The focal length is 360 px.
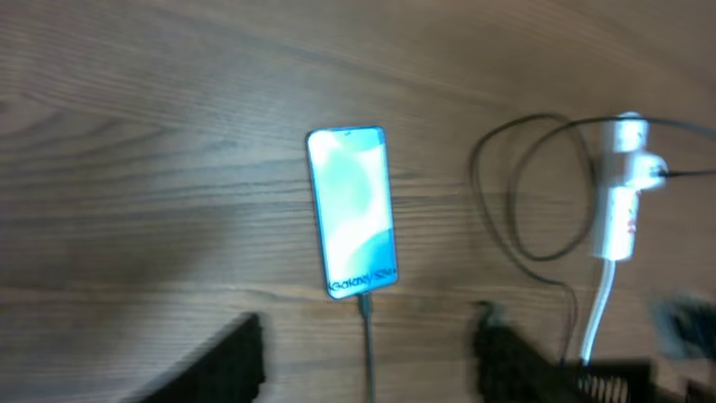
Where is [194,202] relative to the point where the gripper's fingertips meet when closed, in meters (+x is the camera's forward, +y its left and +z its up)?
(0.194, 0.130, 0.034)

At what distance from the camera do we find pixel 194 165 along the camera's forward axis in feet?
0.942

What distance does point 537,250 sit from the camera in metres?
0.472

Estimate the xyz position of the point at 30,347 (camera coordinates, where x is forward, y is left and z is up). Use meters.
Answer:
(0.249, 0.227, -0.101)

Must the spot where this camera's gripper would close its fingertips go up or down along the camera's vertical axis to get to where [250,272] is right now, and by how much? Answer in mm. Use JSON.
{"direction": "down", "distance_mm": 27}

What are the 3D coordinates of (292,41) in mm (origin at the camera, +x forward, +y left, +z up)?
(315, 58, 139)

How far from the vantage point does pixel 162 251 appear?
0.281m

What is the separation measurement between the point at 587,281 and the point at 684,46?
1.406ft

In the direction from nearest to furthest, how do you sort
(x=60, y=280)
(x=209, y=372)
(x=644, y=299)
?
(x=209, y=372), (x=60, y=280), (x=644, y=299)

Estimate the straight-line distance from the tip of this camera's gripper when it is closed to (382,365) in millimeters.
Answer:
315

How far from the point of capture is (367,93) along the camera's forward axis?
0.349m

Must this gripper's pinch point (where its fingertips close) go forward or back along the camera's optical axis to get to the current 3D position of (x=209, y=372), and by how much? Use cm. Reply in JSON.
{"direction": "back", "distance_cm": 3.3}

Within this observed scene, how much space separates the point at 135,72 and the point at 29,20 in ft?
0.211

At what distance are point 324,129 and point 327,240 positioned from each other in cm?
10.0

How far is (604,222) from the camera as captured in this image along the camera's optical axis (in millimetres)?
508

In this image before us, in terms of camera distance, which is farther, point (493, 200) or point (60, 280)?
point (493, 200)

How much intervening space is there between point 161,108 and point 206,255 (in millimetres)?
120

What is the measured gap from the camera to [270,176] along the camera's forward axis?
1.030ft

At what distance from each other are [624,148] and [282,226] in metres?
0.477

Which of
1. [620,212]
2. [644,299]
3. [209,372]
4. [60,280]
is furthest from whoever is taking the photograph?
[644,299]

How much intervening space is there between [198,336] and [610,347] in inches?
23.67

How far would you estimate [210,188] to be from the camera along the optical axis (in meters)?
0.294

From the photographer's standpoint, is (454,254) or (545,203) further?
(545,203)

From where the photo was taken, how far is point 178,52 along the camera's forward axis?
277 mm

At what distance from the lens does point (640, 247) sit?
58.3 cm

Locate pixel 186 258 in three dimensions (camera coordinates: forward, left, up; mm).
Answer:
(289, 138, -45)

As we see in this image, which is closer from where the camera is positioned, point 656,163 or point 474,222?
point 474,222
